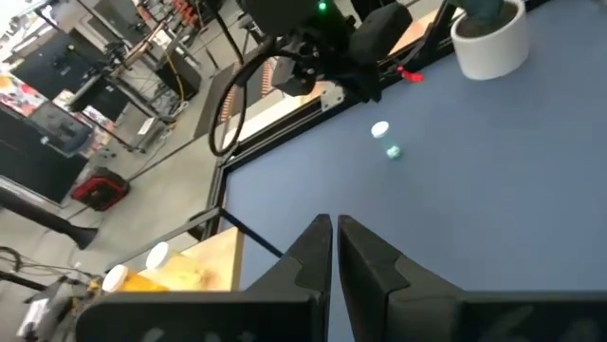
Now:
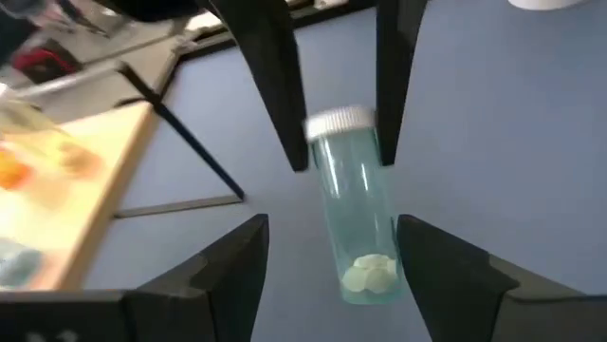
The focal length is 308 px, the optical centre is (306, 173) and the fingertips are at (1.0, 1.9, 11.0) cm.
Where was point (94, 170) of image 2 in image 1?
[216, 282]
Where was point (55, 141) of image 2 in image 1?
[192, 267]
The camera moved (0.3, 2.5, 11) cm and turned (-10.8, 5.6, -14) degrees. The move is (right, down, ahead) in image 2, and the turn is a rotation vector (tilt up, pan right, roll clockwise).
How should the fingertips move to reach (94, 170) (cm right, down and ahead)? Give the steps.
In image 1: (216, 282)
Lens distortion: small
Corrected for the turn = (216, 282) rotated by (10.8, -5.6, 14) degrees = (170, 195)
Parallax in x = 170 - 94 = 76 px
Pixels from centre = 170 - 306 = -136 px
Depth = (focal length * move right - pixels from centre * move ahead) / parallax = (308 * 0.3 - (-136) * 11) / 76 = (92.4 - (-1496)) / 76 = 1588.4 / 76 = 20.9 cm
Right of the camera ~ -14.6 cm
Down from the camera ~ -0.2 cm
Offset = (right, down, depth) - fingertips = (-14.6, -0.2, 20.9) - (1.0, 1.9, 11.0) = (-15.6, -2.1, 9.9) cm
Between the fingers? no
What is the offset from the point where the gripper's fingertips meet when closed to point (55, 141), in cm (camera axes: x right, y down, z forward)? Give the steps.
In image 1: (192, 267)
Lens distortion: small
Corrected for the turn = (192, 267) rotated by (10.8, -5.6, 14) degrees = (148, 176)
Parallax in x = 148 - 55 = 93 px
Pixels from centre = 148 - 306 = -158 px
Depth = (focal length * move right - pixels from centre * move ahead) / parallax = (308 * 0.3 - (-158) * 11) / 93 = (92.4 - (-1738)) / 93 = 1830.4 / 93 = 19.7 cm
Right of the camera ~ -16.3 cm
Down from the camera ~ -2.1 cm
Offset = (right, down, depth) - fingertips = (-16.3, -2.1, 19.7) - (1.0, 1.9, 11.0) = (-17.3, -4.0, 8.7) cm
Between the fingers? no
